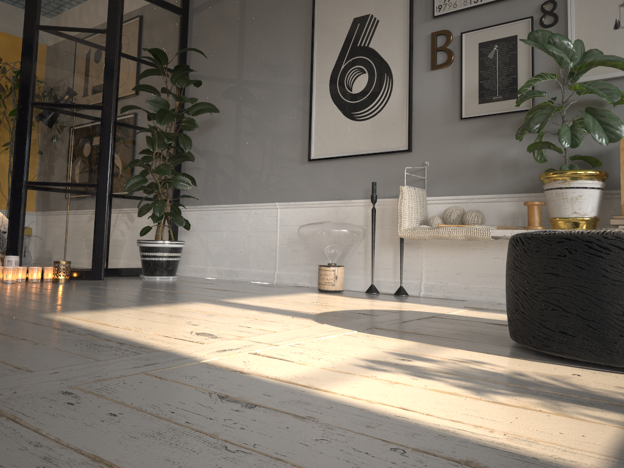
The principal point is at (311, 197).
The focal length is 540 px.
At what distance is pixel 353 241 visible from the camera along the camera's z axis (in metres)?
3.25

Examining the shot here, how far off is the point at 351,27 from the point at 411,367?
2.92 metres

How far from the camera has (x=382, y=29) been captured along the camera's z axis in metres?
3.57

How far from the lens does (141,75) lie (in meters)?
4.18

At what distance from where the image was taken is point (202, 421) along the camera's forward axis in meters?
0.86

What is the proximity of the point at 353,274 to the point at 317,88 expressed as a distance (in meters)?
1.35

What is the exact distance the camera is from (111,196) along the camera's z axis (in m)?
4.25

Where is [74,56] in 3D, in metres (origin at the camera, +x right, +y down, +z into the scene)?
(-1.68, -0.99, 3.81)

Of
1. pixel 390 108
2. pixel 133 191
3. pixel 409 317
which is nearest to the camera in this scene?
pixel 409 317

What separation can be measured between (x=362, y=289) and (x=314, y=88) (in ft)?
4.84

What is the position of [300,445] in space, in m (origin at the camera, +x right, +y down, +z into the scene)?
(-0.02, 0.35, 0.77)

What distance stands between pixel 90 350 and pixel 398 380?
31.3 inches

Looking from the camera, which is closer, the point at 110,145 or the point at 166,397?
the point at 166,397

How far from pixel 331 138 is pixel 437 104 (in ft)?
2.60

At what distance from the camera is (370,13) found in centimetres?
365

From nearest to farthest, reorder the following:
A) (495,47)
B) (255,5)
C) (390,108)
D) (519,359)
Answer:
(519,359) < (495,47) < (390,108) < (255,5)

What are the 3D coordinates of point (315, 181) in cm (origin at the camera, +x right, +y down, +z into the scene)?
(3, -11, 384)

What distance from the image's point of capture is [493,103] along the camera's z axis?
3.06 meters

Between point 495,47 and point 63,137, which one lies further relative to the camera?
point 63,137

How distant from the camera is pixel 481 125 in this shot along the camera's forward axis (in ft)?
10.2

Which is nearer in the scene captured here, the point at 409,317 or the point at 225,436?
the point at 225,436

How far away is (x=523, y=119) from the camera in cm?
298

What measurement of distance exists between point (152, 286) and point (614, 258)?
277cm
